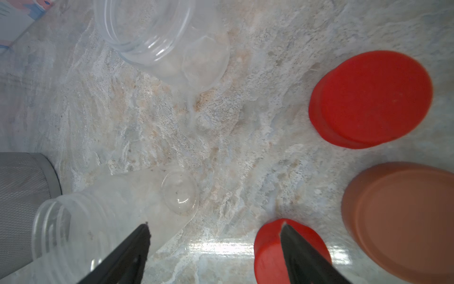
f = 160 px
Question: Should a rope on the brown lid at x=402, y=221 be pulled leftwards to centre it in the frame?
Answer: Yes

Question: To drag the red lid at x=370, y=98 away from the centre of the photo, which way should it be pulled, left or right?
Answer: Right

